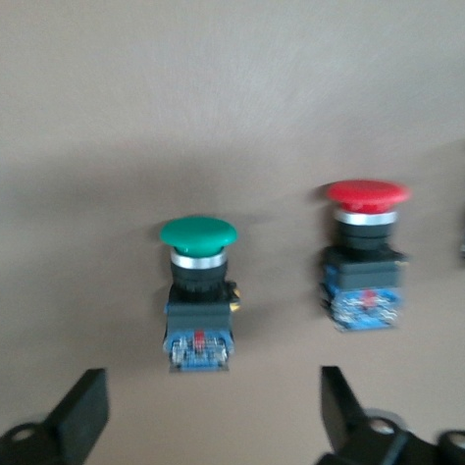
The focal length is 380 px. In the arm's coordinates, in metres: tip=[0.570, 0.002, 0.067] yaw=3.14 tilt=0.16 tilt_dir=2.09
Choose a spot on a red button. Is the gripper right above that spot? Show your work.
Red button: pixel (366, 196)
Going straight down, the gripper lands at: (211, 336)
Offset right in the image ~ 0.077 m
Offset up in the image ~ 0.070 m
Image right, in the arm's axes = (cos(yaw), sin(yaw)) = (cos(3.14), sin(3.14)) = (-1.000, 0.002)
Image up, in the arm's axes = (-sin(yaw), cos(yaw)) = (-0.002, -1.000)
Move = offset right * image right + offset up * image up = 0.077 * (-1.000, 0.002) + 0.070 * (-0.002, -1.000) = (-0.077, -0.070) m
Goal = tip + move = (0.570, 0.002) + (-0.077, -0.070) = (0.493, -0.068) m
Distance to move = sqrt((-0.077)**2 + (-0.070)**2) = 0.104 m
Lined up (within 0.02 m)? 0.104 >= 0.02, so no
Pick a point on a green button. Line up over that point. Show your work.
Green button: pixel (195, 235)
Going straight down, the gripper lands at: (211, 336)
Offset right in the image ~ -0.006 m
Offset up in the image ~ 0.053 m
Image right, in the arm's axes = (cos(yaw), sin(yaw)) = (cos(3.14), sin(3.14)) = (-1.000, 0.002)
Image up, in the arm's axes = (-sin(yaw), cos(yaw)) = (-0.002, -1.000)
Move = offset right * image right + offset up * image up = -0.006 * (-1.000, 0.002) + 0.053 * (-0.002, -1.000) = (0.006, -0.053) m
Goal = tip + move = (0.570, 0.002) + (0.006, -0.053) = (0.576, -0.051) m
Distance to move = sqrt(0.006**2 + (-0.053)**2) = 0.053 m
Already lined up (within 0.02 m)? 0.053 >= 0.02, so no
